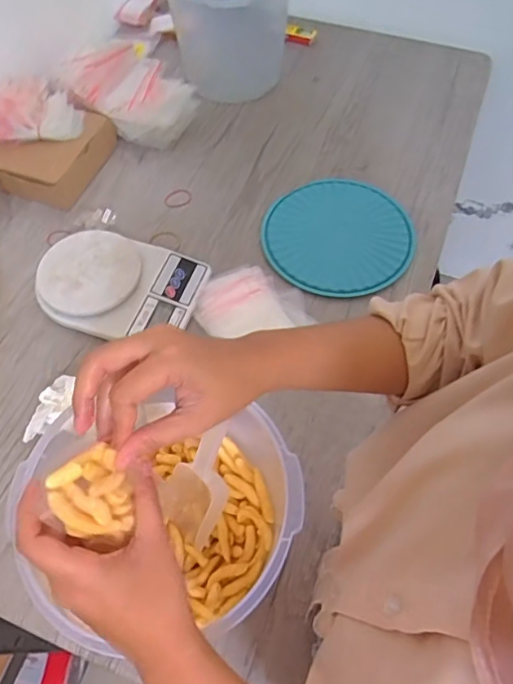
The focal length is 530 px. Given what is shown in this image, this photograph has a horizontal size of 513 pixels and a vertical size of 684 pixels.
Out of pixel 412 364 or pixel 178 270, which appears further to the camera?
pixel 178 270

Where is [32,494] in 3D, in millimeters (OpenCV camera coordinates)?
(-132, 90, 312)

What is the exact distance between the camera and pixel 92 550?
31.8cm

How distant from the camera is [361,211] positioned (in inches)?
30.78

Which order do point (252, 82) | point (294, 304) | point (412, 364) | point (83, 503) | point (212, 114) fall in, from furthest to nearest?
1. point (252, 82)
2. point (212, 114)
3. point (294, 304)
4. point (412, 364)
5. point (83, 503)

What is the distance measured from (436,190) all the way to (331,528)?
53.8 cm

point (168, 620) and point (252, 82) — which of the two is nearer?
point (168, 620)

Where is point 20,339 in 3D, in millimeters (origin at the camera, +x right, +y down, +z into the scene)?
(-308, -3, 687)

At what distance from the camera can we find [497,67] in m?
0.984

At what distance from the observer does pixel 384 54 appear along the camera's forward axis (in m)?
0.933

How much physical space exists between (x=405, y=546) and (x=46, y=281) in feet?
1.846

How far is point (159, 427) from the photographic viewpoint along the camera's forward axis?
312mm

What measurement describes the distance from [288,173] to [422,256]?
24.9 centimetres

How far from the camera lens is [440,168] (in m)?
0.844

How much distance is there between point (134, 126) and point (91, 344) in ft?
1.207

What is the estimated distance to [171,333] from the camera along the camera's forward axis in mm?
314

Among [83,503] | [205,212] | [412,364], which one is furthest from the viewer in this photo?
[205,212]

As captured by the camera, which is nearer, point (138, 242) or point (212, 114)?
point (138, 242)

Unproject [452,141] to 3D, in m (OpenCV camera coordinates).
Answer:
(0.319, -0.328, 0.873)

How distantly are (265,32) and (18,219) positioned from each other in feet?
1.775

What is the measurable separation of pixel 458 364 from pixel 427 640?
0.649 ft

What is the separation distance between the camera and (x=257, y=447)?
512mm

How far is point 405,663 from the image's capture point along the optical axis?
0.267 meters
